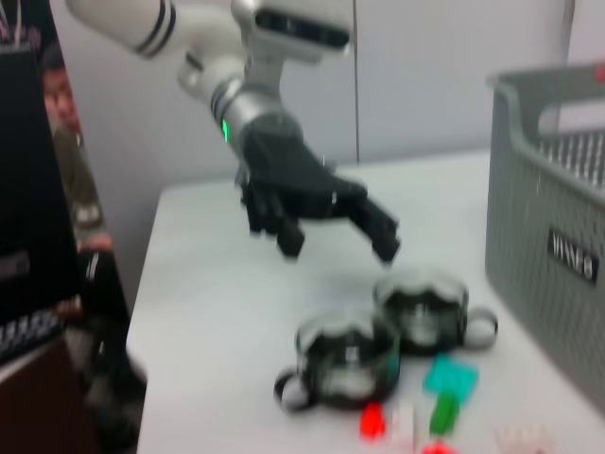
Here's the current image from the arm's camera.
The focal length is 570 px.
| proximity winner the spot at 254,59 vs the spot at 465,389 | the spot at 465,389 |
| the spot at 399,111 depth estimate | 34.6 inches |
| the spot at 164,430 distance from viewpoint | 16.2 inches |
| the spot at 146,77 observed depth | 32.3 inches |
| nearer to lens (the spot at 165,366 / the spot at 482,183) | the spot at 165,366 |
